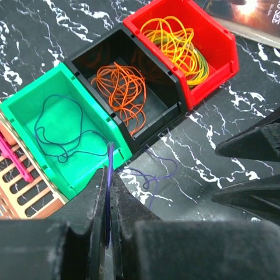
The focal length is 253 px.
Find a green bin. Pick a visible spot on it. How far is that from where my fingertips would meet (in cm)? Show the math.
Where the fingertips would meet: pixel (107, 172), depth ≈ 14.9 cm
Green bin: pixel (22, 104), depth ≈ 40.1 cm
Ahead = object depth - fingertip depth = 40.1 - 14.9 = 25.2 cm
Right of the fingertips ≈ -14.0 cm
Down from the fingertips ≈ -7.8 cm
Straight-line distance = sqrt(ahead^2 + right^2 + down^2) = sqrt(25.2^2 + (-14.0)^2 + (-7.8)^2) = 29.9 cm
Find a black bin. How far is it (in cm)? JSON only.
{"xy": [173, 76], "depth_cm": 38.5}
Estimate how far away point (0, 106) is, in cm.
37.8
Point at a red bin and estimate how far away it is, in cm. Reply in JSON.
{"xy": [225, 47], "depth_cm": 41.9}
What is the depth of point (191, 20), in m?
0.440
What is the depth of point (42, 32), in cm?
51.2
